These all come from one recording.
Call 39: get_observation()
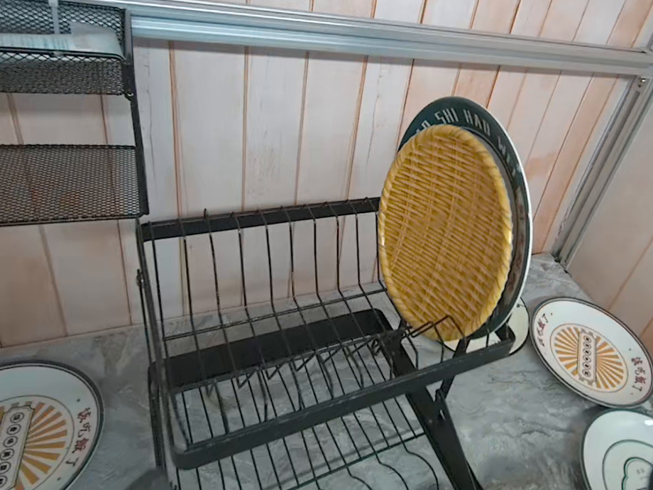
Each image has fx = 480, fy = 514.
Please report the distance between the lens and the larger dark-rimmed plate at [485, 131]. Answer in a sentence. Measured from the camera, the larger dark-rimmed plate at [485, 131] is 14.0 inches away.
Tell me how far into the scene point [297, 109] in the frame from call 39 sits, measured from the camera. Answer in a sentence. Point [297, 109] in the frame from call 39 has a depth from the camera of 23.4 inches.
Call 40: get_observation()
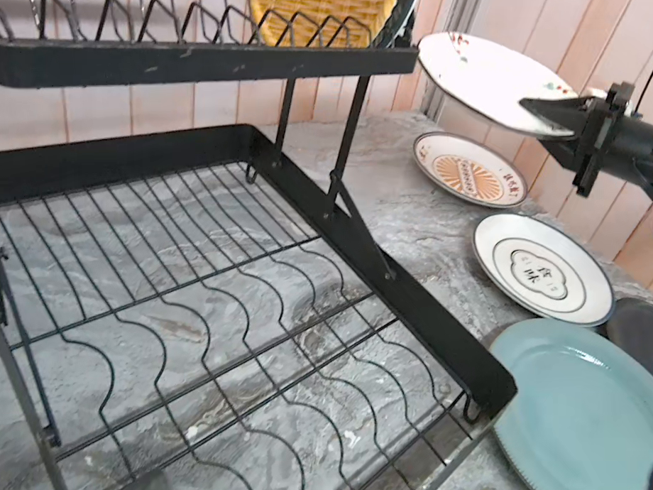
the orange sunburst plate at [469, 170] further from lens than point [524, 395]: Yes.
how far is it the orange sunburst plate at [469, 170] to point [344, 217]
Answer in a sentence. A straight line from the orange sunburst plate at [469, 170] to point [344, 217] would be 14.0 inches long.
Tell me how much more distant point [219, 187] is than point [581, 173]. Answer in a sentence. Depth-wise, point [219, 187] exceeds point [581, 173] by 5.6 inches.
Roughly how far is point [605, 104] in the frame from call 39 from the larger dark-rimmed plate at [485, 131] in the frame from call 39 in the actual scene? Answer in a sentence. The estimated distance from the larger dark-rimmed plate at [485, 131] in the frame from call 39 to point [605, 104] in the frame from call 39 is 21.3 inches.
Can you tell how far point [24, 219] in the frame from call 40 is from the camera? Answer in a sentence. From where the picture was taken, point [24, 219] in the frame from call 40 is about 19.1 inches away.
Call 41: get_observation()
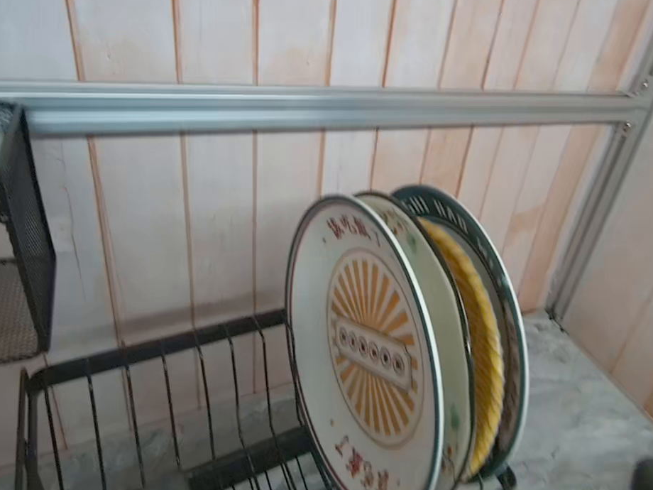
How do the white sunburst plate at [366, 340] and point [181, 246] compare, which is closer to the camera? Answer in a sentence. Of point [181, 246] and the white sunburst plate at [366, 340], the one nearer the lens is the white sunburst plate at [366, 340].
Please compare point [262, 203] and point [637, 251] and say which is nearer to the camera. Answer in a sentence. Measured from the camera, the closer of point [262, 203] and point [637, 251] is point [262, 203].
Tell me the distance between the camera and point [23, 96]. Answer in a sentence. In this image, the depth of point [23, 96] is roughly 15.2 inches.
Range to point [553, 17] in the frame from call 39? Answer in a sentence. The depth of point [553, 17] in the frame from call 39 is 24.1 inches.
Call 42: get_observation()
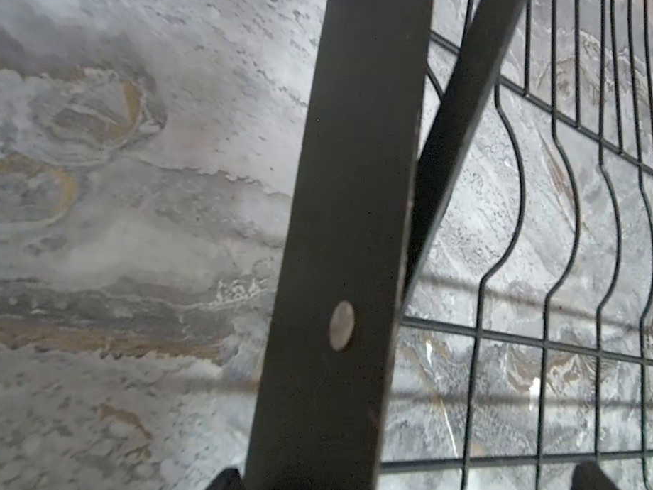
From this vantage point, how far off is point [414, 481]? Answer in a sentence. Looking through the camera, point [414, 481] is about 6.5 inches away.
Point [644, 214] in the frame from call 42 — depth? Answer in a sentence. Point [644, 214] in the frame from call 42 lies at roughly 10.2 inches from the camera.
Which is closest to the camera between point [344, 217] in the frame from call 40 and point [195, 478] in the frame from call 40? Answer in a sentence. Of point [344, 217] in the frame from call 40 and point [195, 478] in the frame from call 40, the shallower in depth is point [195, 478] in the frame from call 40.
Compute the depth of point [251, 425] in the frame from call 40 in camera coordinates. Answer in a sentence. Point [251, 425] in the frame from call 40 lies at roughly 15.2 inches from the camera.
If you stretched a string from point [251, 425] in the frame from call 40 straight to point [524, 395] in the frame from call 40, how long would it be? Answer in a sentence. Point [251, 425] in the frame from call 40 and point [524, 395] in the frame from call 40 are 9.8 inches apart.
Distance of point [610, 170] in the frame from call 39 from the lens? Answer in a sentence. From where the picture was taken, point [610, 170] in the frame from call 39 is about 30.9 inches away.
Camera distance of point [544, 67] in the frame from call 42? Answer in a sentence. Seen from the camera, point [544, 67] in the frame from call 42 lies at a depth of 8.8 inches.
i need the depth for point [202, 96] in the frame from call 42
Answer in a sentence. From the lens, point [202, 96] in the frame from call 42 is about 5.6 inches away.
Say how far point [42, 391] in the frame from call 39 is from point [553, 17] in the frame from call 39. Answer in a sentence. In the real scene, point [42, 391] in the frame from call 39 and point [553, 17] in the frame from call 39 are separated by 30.0 inches, point to point.
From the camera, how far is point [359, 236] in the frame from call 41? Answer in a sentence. As far as I can tell, point [359, 236] in the frame from call 41 is 12.6 inches from the camera.
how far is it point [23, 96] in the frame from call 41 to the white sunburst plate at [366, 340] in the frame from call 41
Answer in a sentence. The straight-line distance between point [23, 96] in the frame from call 41 and the white sunburst plate at [366, 340] in the frame from call 41 is 11.8 inches.
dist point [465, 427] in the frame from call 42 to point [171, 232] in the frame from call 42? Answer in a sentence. As the crow flies, point [465, 427] in the frame from call 42 to point [171, 232] in the frame from call 42 is 4.8 inches.
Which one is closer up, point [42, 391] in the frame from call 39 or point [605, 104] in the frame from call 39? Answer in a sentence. In the depth comparison of point [42, 391] in the frame from call 39 and point [605, 104] in the frame from call 39, the closer one is point [42, 391] in the frame from call 39.
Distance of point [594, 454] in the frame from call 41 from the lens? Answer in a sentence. From where the picture was taken, point [594, 454] in the frame from call 41 is about 23.9 inches away.
